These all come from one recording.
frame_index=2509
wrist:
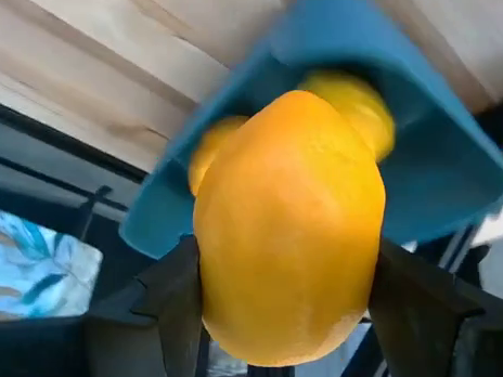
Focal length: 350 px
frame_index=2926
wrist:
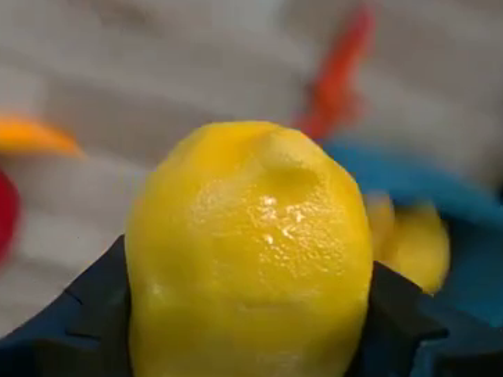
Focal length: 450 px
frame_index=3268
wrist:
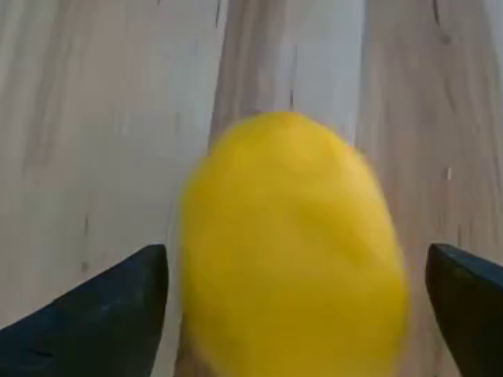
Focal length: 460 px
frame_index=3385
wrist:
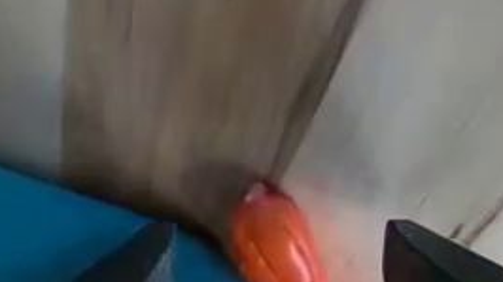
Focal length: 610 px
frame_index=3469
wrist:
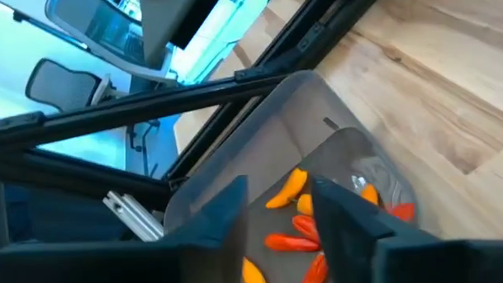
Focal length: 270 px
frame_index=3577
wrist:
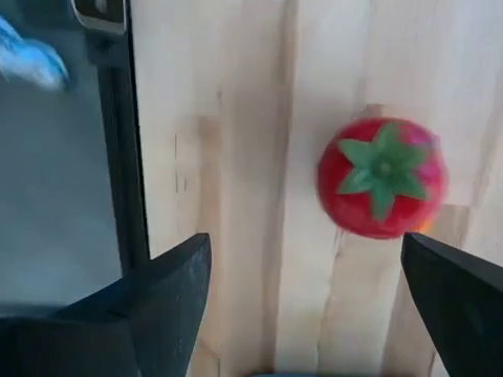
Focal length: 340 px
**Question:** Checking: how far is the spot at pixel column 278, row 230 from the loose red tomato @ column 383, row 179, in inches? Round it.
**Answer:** 4 inches

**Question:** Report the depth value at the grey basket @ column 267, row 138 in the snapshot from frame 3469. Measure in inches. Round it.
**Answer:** 12 inches

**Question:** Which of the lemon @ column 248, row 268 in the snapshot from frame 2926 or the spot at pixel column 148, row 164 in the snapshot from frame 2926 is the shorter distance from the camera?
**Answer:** The lemon @ column 248, row 268 in the snapshot from frame 2926

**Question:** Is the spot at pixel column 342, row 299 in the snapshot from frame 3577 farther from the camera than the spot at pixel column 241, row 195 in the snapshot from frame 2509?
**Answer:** Yes

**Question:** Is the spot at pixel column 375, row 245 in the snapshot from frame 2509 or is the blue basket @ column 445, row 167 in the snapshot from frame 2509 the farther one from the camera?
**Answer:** The blue basket @ column 445, row 167 in the snapshot from frame 2509

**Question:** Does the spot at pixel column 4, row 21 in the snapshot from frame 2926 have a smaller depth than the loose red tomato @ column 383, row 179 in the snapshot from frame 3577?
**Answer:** No

